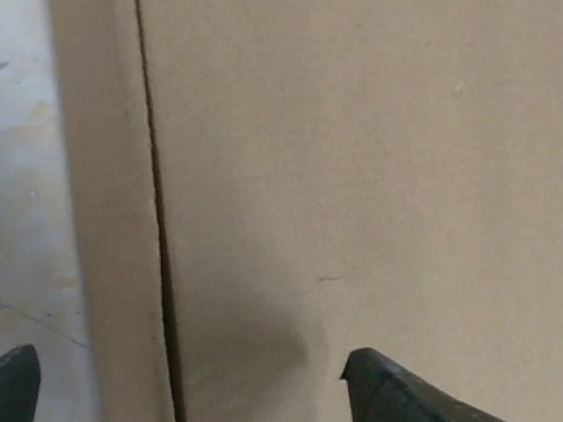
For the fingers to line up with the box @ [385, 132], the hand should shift 2 inches to the right.
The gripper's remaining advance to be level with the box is 2 inches.
